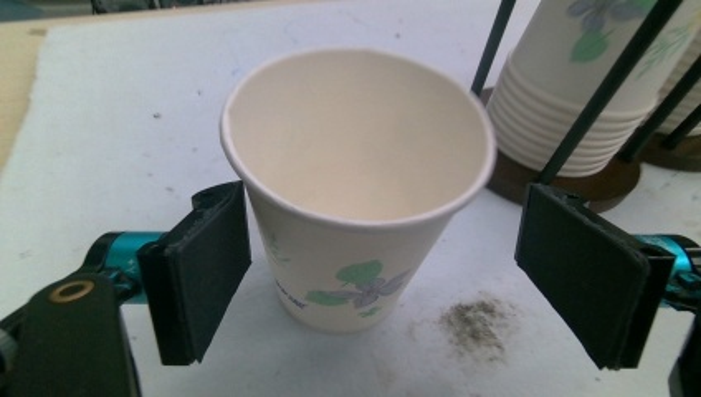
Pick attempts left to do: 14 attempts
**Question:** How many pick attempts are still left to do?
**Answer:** There are 14 pick attempts left to do.

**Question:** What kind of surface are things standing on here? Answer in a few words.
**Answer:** A white, smudged tabletop

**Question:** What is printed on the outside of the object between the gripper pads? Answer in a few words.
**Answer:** Purple flowers and green leaves

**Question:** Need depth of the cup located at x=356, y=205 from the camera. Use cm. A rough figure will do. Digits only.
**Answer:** 13

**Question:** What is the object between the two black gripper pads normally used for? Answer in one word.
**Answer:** Drinking

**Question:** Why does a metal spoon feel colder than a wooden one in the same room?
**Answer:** Metal conducts heat away from your hand faster than wood does.

